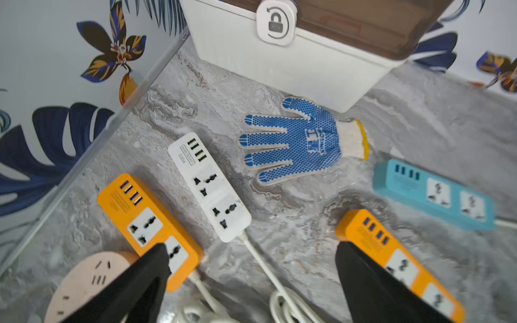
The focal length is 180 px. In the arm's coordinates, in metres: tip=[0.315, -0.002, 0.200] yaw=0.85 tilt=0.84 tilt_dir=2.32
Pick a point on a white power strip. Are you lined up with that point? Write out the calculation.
White power strip: at (209, 186)
Going straight down, the gripper lands at: (241, 238)
Gap right in the image ≈ -0.047 m
Gap up in the image ≈ 0.064 m
Image right, in the arm's axes = (cos(yaw), sin(yaw)) = (cos(0.85), sin(0.85)) = (0.660, 0.751)
Image up, in the arm's axes = (-sin(yaw), cos(yaw)) = (-0.751, 0.660)
Move = gap right × image right + gap up × image up = -0.047 × (0.660, 0.751) + 0.064 × (-0.751, 0.660) = (-0.079, 0.007) m
Target = tip + move = (0.315, -0.002) + (-0.079, 0.007) = (0.236, 0.005) m
Length of the move = √((-0.079)² + 0.007²) = 0.079 m
Lined up (within 0.02 m)? 0.079 ≥ 0.02, so no
